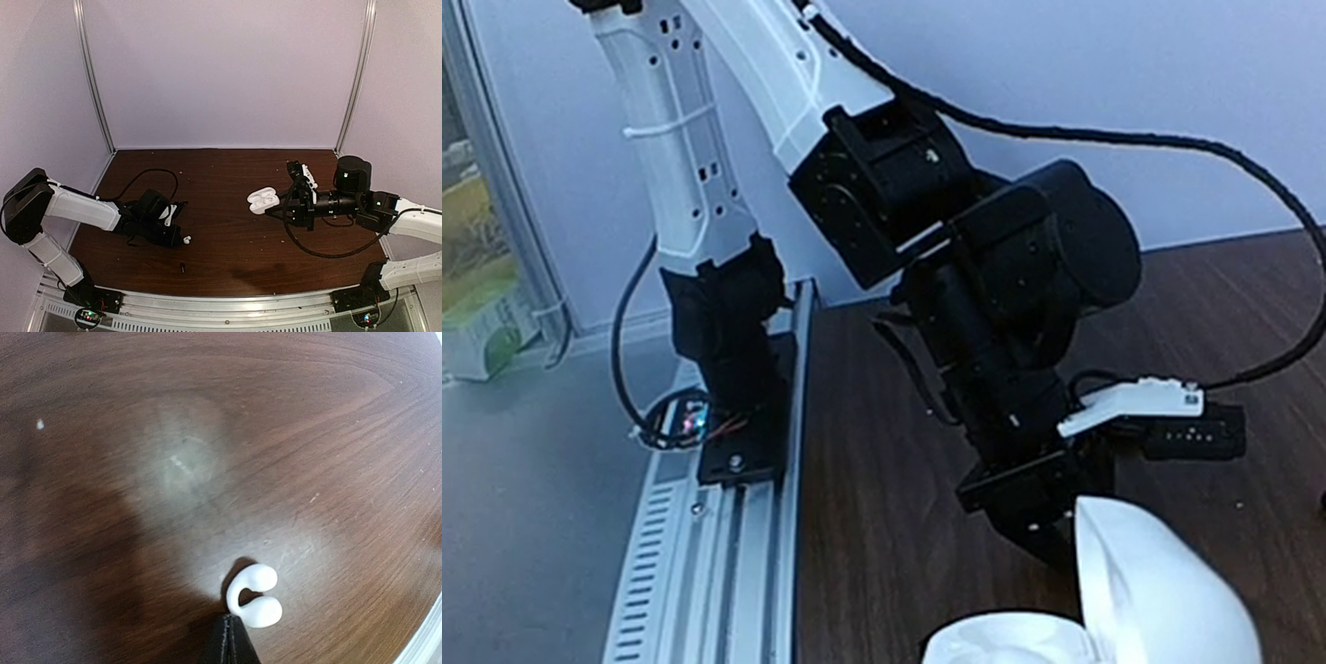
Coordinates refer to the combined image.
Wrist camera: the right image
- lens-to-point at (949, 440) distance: 55 centimeters
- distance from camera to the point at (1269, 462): 46 centimeters
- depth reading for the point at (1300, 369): 54 centimeters
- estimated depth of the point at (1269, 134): 74 centimeters
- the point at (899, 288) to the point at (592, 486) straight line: 35 centimeters
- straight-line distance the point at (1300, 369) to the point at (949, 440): 29 centimeters
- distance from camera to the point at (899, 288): 39 centimeters
